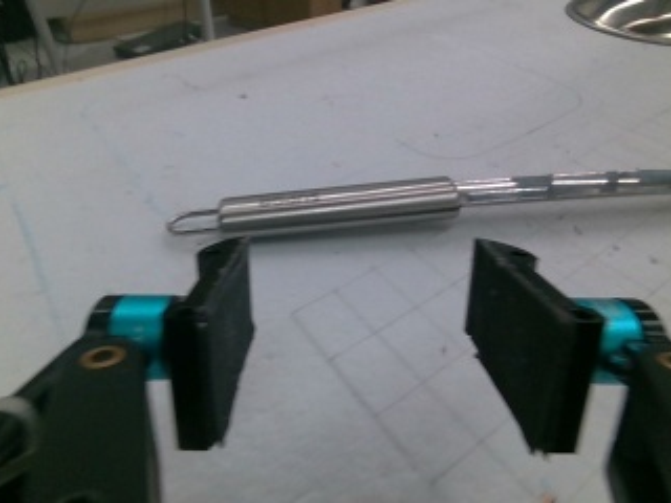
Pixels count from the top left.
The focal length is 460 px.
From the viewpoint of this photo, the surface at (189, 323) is 7.4 cm away.
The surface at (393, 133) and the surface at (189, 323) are 21.5 cm apart.
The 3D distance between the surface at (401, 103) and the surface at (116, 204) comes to 18.2 cm.
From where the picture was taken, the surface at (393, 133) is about 26.5 cm away.
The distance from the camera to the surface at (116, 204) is 21.1 cm.
